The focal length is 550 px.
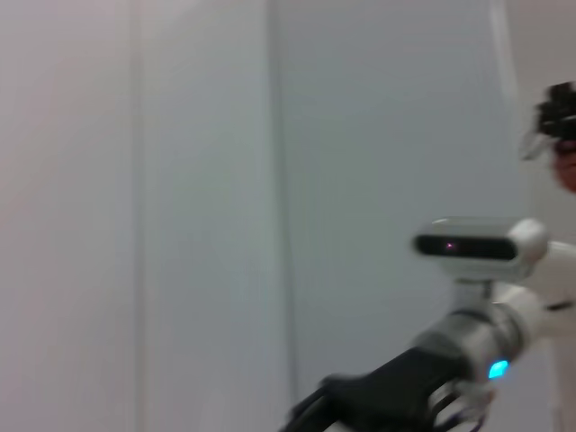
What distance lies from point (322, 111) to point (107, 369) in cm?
57.7

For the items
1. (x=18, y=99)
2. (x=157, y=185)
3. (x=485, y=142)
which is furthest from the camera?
(x=485, y=142)

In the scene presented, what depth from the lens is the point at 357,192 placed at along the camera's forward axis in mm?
901

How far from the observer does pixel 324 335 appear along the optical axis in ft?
2.925

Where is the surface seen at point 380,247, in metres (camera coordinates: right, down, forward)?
(0.156, 0.047, 0.871)

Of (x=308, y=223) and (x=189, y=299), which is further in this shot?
(x=308, y=223)

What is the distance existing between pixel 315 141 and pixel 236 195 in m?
0.214

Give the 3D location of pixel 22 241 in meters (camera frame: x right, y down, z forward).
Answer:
(-0.236, 0.021, 0.505)

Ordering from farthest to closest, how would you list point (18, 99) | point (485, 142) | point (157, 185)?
point (485, 142), point (157, 185), point (18, 99)

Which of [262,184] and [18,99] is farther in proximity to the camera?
[262,184]

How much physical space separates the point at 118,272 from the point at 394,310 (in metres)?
0.445

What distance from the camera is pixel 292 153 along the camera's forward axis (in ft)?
3.174

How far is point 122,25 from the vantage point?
2.170 feet

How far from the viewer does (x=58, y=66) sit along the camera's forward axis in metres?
0.571

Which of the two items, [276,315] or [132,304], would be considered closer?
[132,304]

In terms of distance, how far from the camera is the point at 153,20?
0.711 metres

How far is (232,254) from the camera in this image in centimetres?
77.6

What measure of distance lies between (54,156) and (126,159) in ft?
0.301

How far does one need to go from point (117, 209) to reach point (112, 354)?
0.154 meters

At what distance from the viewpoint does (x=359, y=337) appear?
34.13 inches

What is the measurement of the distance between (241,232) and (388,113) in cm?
31.4

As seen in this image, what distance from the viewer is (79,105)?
0.583m

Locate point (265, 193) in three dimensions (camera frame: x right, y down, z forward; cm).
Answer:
(-2.7, -4.0, 88.4)
